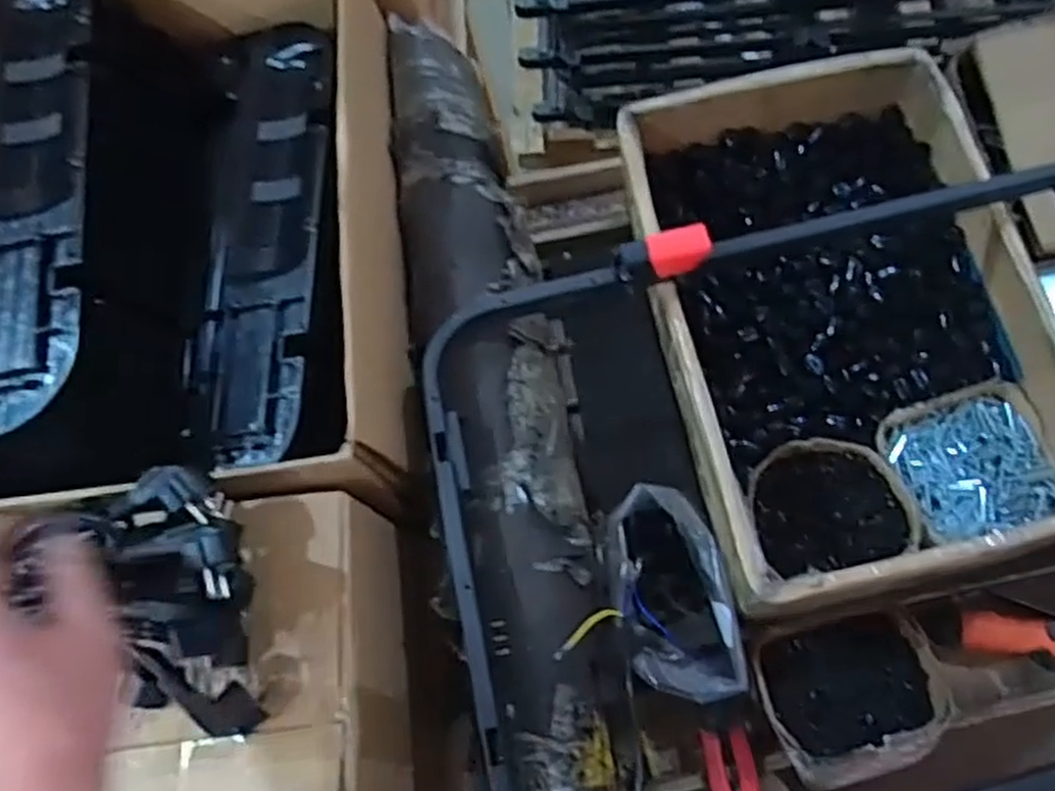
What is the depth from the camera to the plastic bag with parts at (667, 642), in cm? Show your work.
Edge pixels: (640, 483), (700, 705)
True span across the view ~ 22.5 cm
Span in pixels = sqrt((700 - 640)**2 + (705 - 483)**2) = 230 px
Focal length ~ 800 px
Distance from the camera = focal length * true span / span in pixels = 800 * 22.5 / 230 = 78.3 cm
